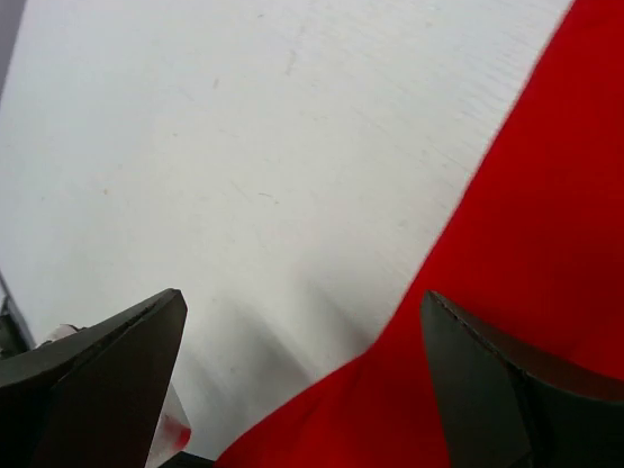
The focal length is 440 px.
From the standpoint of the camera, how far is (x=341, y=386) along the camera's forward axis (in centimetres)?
23.5

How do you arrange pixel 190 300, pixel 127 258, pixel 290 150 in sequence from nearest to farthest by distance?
1. pixel 290 150
2. pixel 190 300
3. pixel 127 258

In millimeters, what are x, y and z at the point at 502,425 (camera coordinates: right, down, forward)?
(37, 37, 83)

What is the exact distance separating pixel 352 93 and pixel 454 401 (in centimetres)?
17.2

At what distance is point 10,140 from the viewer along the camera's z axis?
504 millimetres

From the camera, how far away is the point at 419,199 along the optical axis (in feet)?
0.700

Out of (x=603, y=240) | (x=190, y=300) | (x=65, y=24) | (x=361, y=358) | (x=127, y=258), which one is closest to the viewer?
(x=603, y=240)

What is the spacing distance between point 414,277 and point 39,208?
0.417 metres

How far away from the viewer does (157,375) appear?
12.5cm

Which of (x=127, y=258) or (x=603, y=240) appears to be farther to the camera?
(x=127, y=258)

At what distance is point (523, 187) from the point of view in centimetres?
18.0

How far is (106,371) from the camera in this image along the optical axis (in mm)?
95

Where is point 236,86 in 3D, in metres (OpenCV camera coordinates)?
(-0.048, -0.095, 0.288)

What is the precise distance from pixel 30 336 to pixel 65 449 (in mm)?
474

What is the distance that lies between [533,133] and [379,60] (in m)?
0.088

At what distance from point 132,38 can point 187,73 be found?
81mm

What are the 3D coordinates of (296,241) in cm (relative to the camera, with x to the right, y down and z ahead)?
(-0.9, 0.4, 25.8)

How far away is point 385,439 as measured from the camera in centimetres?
21.6

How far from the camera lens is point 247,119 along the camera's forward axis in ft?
0.926

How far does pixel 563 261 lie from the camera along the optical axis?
169 mm

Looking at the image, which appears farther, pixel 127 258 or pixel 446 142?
pixel 127 258

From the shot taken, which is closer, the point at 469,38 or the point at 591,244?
the point at 591,244

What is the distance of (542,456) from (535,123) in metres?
0.147
